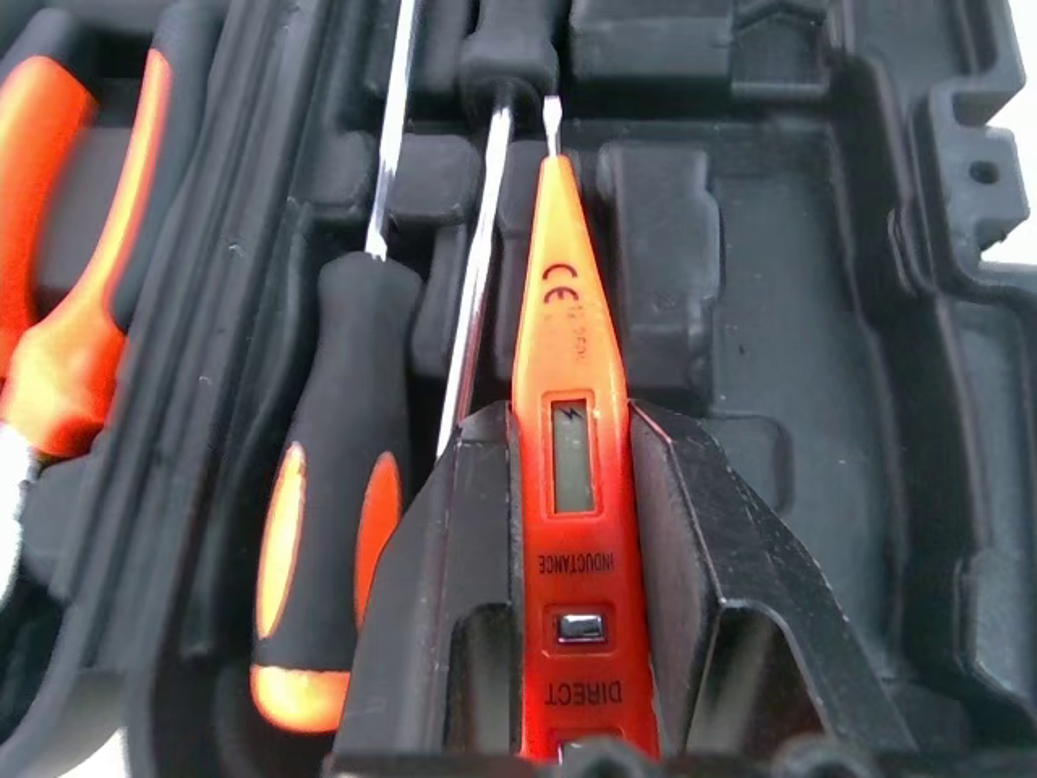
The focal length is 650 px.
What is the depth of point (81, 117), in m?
0.140
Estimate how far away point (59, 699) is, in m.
0.094
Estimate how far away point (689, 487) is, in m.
0.070
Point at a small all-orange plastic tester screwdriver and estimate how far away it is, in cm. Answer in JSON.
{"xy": [569, 487], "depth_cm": 8.5}
